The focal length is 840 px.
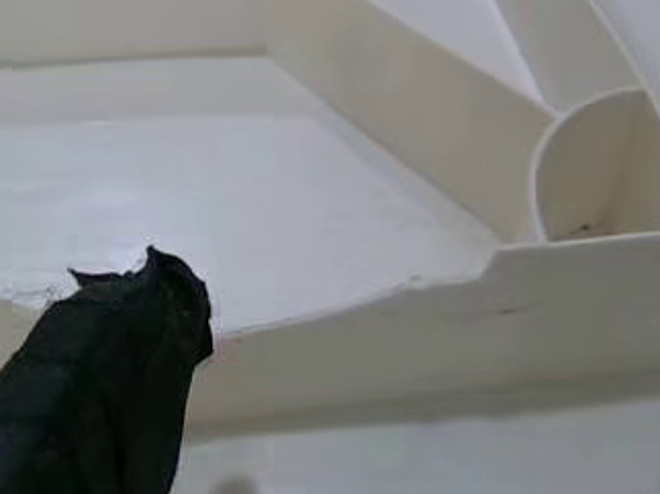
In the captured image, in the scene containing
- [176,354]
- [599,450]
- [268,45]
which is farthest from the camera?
[268,45]

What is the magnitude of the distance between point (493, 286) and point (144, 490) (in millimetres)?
64

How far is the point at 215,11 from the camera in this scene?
0.735 ft

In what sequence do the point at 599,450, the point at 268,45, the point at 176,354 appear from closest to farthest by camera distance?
the point at 176,354, the point at 599,450, the point at 268,45

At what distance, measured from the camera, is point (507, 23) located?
0.792 feet

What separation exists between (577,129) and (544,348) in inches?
1.80

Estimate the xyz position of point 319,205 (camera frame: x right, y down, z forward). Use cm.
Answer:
(-0.2, -1.0, 19.6)

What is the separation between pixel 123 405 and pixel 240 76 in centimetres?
15.4

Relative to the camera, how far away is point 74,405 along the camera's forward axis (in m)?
0.072

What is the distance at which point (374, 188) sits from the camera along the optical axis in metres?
0.196

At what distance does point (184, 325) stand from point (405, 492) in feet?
0.197

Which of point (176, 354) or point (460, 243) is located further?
point (460, 243)

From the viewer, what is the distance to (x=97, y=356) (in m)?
0.077

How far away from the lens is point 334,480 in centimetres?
14.5

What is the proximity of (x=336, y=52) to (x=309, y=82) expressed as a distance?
18 mm

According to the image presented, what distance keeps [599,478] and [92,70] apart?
0.167 m

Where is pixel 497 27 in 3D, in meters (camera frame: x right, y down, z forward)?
(0.050, -0.065, 0.245)

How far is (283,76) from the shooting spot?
22.1cm

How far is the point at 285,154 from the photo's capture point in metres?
0.207

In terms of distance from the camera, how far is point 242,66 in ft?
0.739

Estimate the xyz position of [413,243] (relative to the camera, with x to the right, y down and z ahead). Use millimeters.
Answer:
(19, 0, 191)

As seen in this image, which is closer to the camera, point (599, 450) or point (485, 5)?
point (599, 450)
